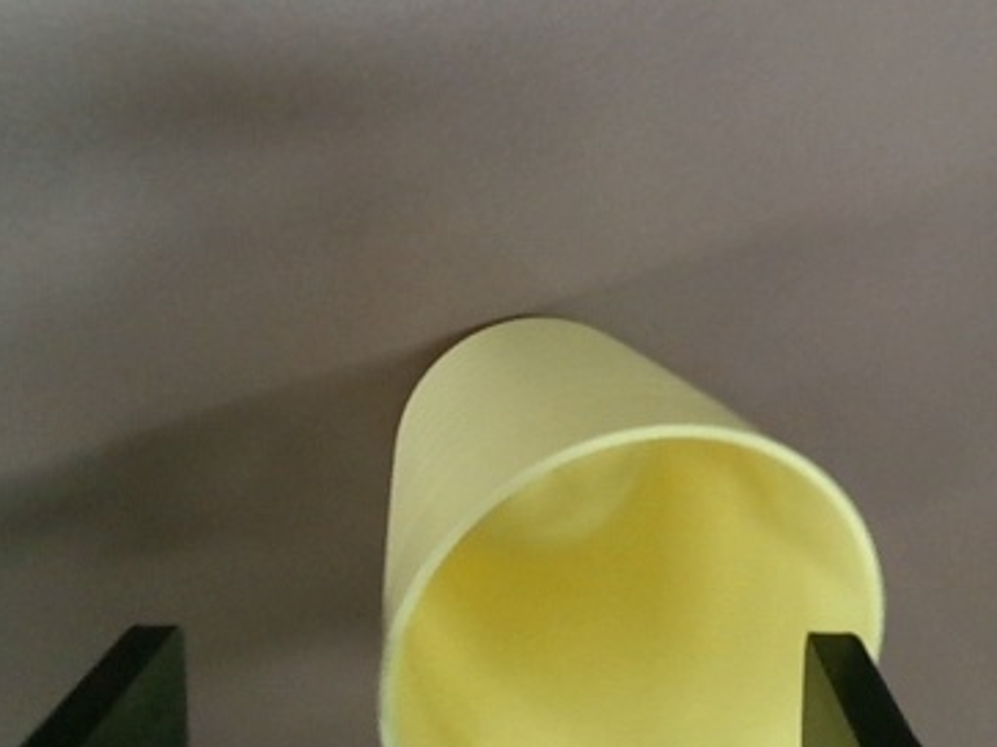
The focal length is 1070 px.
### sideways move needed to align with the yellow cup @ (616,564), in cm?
right 2.1

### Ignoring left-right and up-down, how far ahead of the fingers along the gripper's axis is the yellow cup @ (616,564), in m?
0.064

